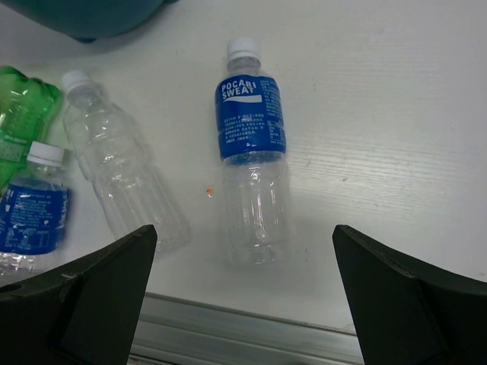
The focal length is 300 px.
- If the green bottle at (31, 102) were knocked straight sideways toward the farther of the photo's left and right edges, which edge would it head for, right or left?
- Right
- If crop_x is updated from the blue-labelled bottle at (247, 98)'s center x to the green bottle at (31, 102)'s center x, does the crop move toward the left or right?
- Left
